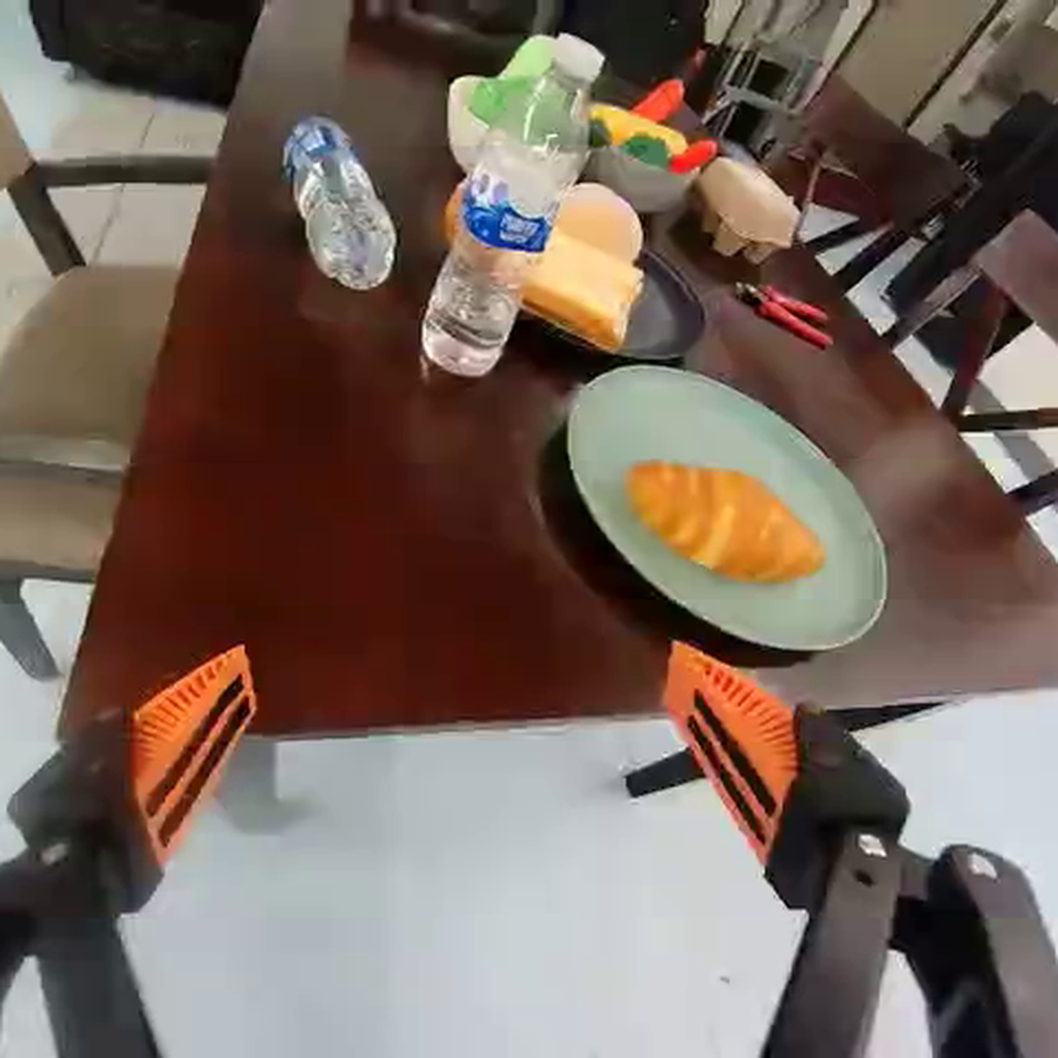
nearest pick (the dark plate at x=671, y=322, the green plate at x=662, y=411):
the green plate
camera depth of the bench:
30.3 centimeters
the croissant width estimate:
6.9 centimeters
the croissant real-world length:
13.5 centimeters
